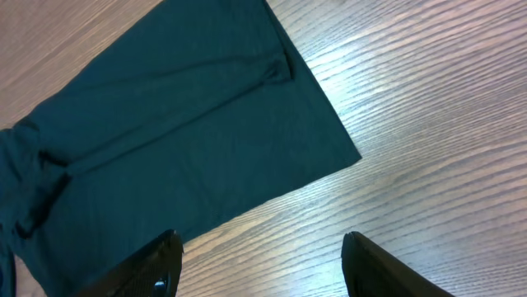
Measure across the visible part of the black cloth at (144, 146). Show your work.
Actual span: about 31.6 cm
Opposite edges: (101, 53), (187, 239)
Span in pixels = sqrt((187 - 101)^2 + (239 - 53)^2) = 205 px
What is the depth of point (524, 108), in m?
0.26
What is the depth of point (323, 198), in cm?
32.4
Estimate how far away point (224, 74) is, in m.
0.35
